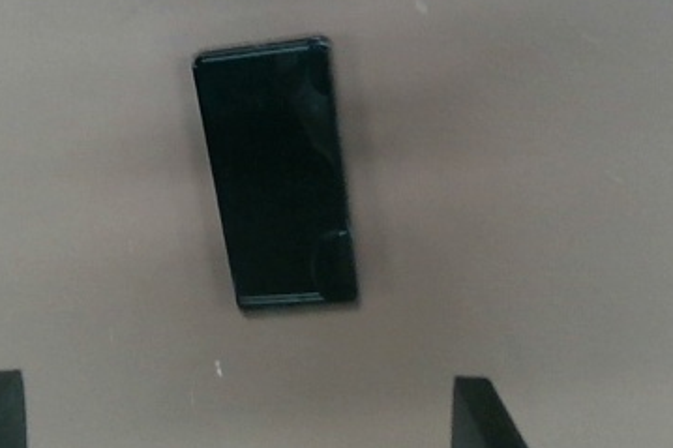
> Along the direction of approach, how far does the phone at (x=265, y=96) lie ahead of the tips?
Still 8.8 inches.
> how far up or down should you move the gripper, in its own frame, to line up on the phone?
Should be 2.0 inches up.
